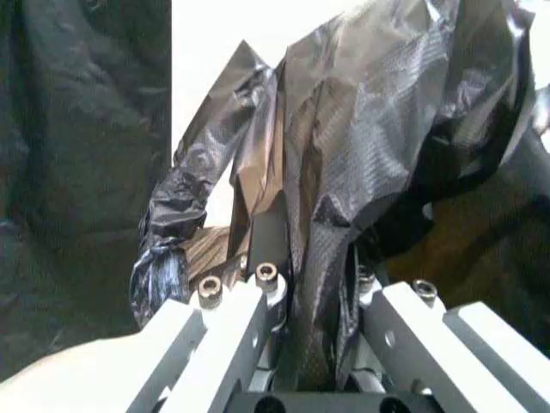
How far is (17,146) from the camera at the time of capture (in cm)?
27.4

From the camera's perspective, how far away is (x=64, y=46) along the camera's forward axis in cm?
28.0

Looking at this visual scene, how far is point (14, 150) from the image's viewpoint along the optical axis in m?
0.27

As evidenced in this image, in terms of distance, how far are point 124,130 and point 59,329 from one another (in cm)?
20.5

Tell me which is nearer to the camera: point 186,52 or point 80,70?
point 80,70

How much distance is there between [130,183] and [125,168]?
0.050 feet

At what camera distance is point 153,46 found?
0.33 m

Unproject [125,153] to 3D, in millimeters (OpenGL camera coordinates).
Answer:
(-179, 51, -336)

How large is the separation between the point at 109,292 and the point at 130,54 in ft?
0.74

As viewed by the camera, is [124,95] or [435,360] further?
[124,95]

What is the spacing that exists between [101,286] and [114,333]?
0.06 m

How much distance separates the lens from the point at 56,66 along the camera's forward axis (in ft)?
0.92

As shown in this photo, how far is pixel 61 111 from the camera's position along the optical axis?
0.949 feet

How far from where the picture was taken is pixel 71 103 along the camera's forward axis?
294 millimetres

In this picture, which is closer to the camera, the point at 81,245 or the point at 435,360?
the point at 435,360

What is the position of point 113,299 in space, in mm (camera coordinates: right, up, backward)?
(-215, -91, -371)

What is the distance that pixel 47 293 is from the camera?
12.86 inches
